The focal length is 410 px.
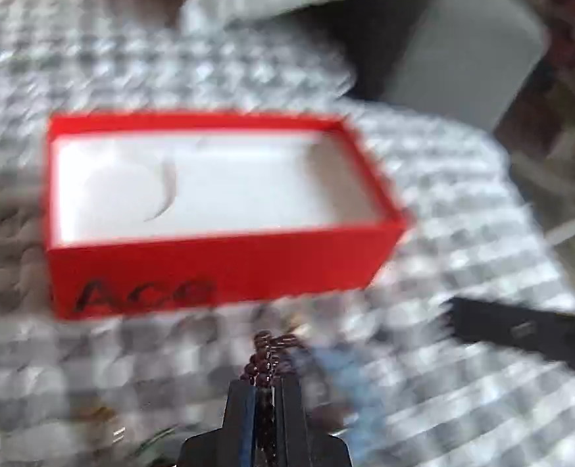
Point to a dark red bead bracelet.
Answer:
(270, 354)

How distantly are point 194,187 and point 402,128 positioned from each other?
0.249m

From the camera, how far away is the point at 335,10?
55.6 centimetres

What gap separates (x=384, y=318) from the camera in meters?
0.281

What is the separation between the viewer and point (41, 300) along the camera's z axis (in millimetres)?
224

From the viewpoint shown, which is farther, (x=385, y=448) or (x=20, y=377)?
(x=385, y=448)

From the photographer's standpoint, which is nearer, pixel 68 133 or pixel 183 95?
pixel 68 133

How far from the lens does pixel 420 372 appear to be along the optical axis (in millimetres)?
261

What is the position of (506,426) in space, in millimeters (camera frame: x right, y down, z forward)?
(130, 112, 250)

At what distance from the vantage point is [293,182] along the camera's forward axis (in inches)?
11.07

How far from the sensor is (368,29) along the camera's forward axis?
1.630 ft

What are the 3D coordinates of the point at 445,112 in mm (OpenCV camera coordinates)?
(179, -139, 521)

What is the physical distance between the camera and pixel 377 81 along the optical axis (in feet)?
1.617

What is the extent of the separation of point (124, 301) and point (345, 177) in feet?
0.481

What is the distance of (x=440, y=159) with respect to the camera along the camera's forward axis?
1.372ft

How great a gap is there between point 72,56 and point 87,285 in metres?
0.292

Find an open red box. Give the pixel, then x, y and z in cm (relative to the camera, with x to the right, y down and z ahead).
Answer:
(218, 213), at (-3.6, -1.1, 25.1)

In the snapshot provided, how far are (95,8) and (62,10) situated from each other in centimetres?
3.8

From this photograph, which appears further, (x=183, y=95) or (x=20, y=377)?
(x=183, y=95)
